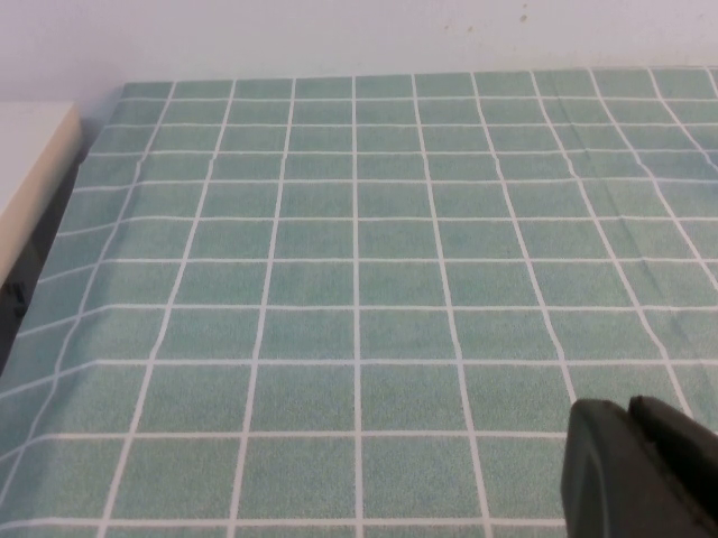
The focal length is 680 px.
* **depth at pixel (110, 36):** 52.8 centimeters
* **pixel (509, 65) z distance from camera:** 56.8 centimeters
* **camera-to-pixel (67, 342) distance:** 33.9 centimeters
